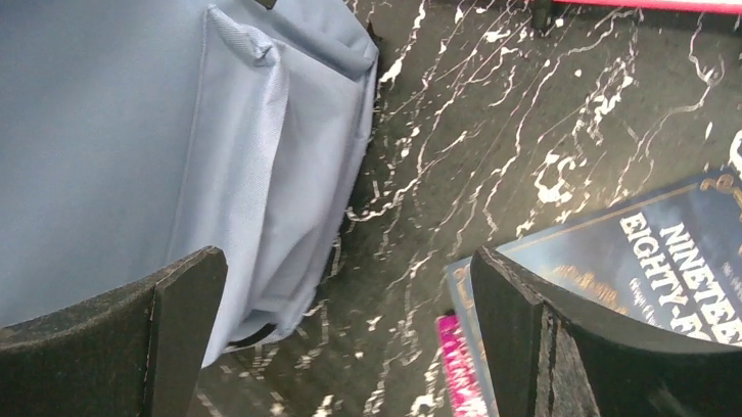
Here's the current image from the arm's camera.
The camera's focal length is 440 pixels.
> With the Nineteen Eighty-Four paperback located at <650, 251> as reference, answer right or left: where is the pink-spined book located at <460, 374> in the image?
left
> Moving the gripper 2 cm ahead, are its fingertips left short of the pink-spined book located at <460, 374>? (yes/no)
yes
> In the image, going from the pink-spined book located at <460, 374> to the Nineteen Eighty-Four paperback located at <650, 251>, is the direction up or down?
up
